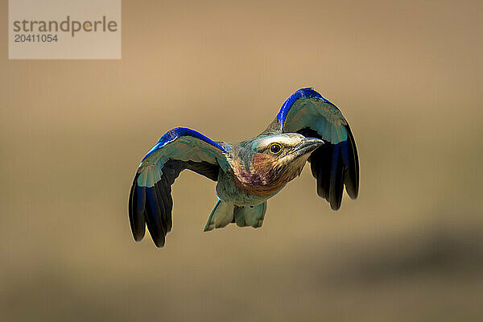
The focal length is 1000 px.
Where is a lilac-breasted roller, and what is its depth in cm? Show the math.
Pixel: (248, 166)
Opposite edges: (129, 200), (352, 137)
Apparent span = √((352 - 129)² + (200 - 137)²) = 232 px
Actual span ≈ 30.0 cm
Distance from the camera = focal length × actual span / apparent span = 1000 × 30.0 / 232 = 129.3 cm
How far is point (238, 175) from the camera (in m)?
1.253
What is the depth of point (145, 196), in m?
1.281
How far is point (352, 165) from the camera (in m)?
1.396
